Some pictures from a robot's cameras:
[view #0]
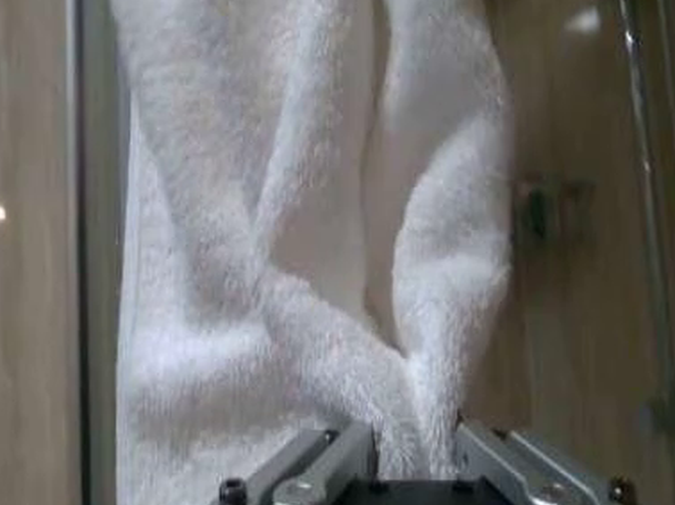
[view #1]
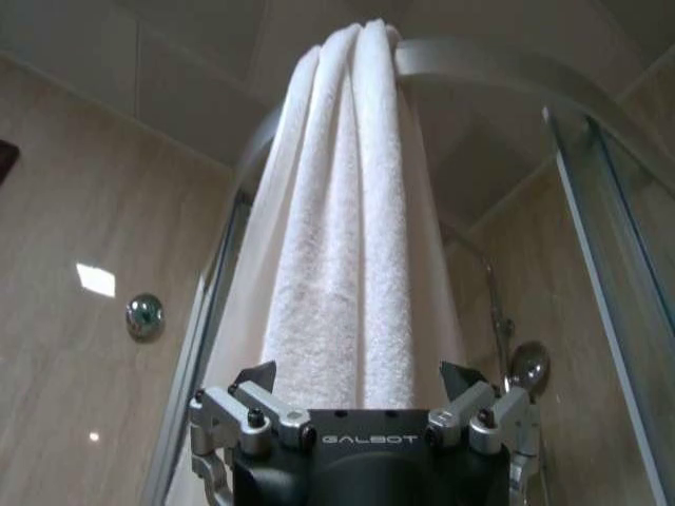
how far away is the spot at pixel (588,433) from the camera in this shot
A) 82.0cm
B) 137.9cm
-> A
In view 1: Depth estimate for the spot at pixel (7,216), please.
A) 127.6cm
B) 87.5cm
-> B
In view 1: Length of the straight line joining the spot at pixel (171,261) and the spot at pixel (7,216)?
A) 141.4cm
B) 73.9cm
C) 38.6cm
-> C
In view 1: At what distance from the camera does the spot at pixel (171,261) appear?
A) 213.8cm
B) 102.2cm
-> B
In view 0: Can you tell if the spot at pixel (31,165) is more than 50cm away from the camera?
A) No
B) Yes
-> B
